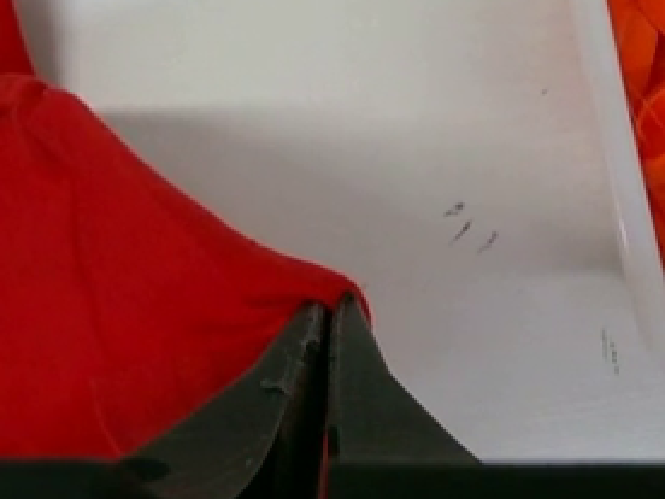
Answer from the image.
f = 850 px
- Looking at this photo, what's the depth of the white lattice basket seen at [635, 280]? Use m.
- around 0.303 meters
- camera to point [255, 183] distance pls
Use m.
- around 0.415 meters
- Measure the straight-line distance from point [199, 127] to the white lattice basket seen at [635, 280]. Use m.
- around 0.222 meters
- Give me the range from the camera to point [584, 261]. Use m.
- around 0.405 meters
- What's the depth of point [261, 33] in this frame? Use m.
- around 0.420 meters
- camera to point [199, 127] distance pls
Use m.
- around 0.419 meters
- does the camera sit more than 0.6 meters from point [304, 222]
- no
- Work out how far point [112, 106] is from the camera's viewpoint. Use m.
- around 0.422 meters
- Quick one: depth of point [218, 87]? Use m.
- around 0.419 meters
